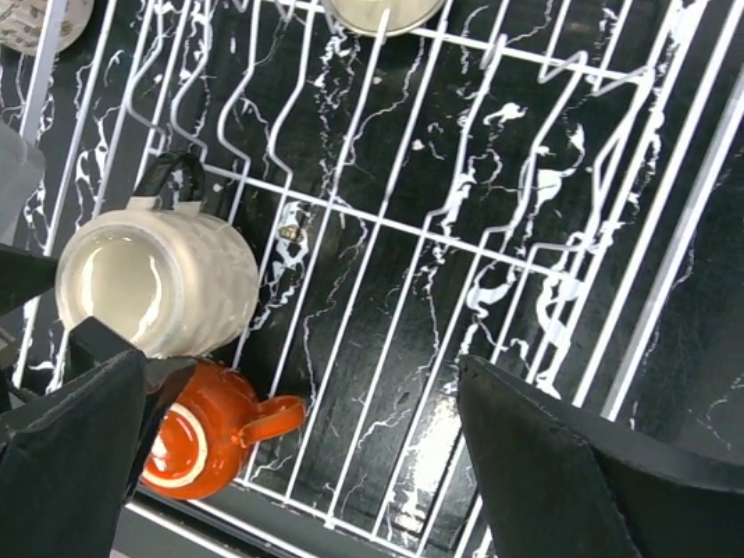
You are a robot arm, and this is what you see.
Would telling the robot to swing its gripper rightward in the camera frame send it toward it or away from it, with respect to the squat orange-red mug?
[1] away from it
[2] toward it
1
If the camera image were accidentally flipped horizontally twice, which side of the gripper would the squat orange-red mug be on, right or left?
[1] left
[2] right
1
